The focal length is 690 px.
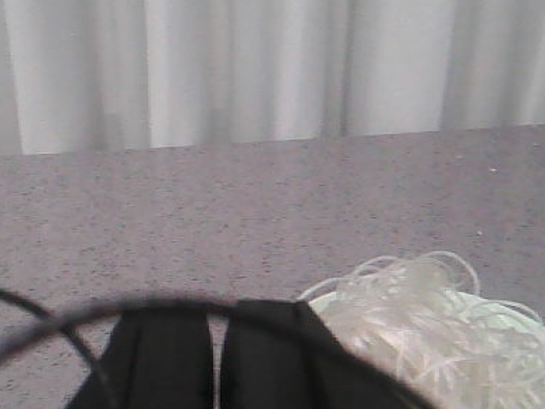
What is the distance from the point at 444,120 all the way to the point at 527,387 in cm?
45.8

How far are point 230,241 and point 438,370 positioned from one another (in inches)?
9.78

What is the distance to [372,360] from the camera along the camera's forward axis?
1.061ft

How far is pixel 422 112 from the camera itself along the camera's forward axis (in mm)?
731

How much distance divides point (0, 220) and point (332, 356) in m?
0.51

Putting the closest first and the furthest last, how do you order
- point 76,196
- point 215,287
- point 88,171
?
point 215,287, point 76,196, point 88,171

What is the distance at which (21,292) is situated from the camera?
1.542 ft

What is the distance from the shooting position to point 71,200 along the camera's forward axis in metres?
0.59

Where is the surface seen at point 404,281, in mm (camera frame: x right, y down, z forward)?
(69, 40, 371)

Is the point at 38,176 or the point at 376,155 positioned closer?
the point at 38,176

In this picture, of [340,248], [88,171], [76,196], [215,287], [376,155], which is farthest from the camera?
[376,155]

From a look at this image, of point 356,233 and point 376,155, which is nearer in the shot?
point 356,233

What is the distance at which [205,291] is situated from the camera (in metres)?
0.48

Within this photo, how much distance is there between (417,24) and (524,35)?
12.4 centimetres

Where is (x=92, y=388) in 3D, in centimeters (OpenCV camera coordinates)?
(-2.2, 2.3, 8.4)

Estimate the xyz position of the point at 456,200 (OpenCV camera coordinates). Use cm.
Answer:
(15.6, -0.3, 60.4)

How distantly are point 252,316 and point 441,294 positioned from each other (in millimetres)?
285

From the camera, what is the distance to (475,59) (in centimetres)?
73.7

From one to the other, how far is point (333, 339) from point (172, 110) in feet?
1.94

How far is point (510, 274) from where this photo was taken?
0.51 m

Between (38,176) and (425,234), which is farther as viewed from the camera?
(38,176)

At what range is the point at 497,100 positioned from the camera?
76.2cm

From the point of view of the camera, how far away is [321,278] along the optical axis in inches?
19.51
